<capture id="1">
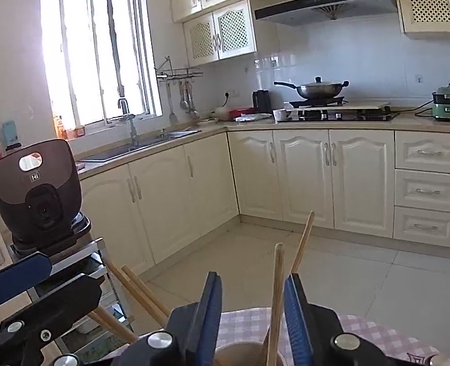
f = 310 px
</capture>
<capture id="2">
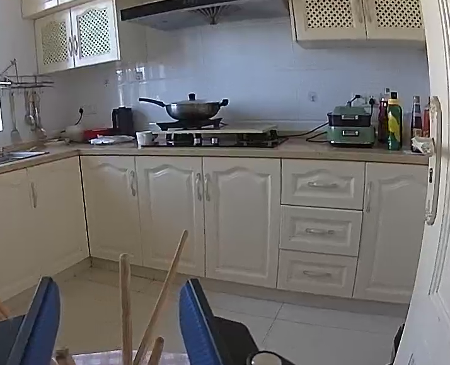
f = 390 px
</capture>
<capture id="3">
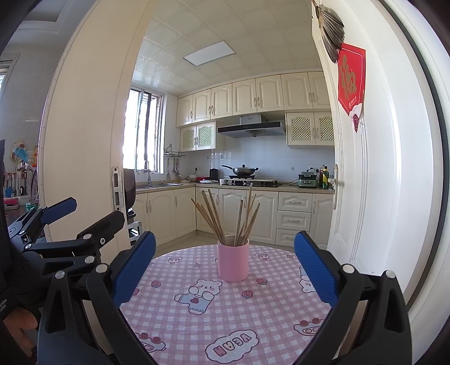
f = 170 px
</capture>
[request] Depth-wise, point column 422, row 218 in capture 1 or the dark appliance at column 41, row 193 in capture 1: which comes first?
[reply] dark appliance at column 41, row 193 in capture 1
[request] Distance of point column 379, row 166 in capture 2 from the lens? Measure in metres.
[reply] 1.65
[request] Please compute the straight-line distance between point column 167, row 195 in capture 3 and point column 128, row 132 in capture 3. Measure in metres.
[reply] 1.13
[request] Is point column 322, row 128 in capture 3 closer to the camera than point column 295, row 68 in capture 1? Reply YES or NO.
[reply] YES
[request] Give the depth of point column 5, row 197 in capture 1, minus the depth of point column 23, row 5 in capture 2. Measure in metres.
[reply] -1.60
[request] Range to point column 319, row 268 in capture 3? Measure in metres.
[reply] 0.08
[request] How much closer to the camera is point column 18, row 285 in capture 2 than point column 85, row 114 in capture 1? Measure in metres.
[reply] 0.35
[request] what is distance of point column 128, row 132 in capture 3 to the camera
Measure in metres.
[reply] 2.16
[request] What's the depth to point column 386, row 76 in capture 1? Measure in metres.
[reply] 1.88
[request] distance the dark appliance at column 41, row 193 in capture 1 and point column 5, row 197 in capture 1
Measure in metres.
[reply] 0.11
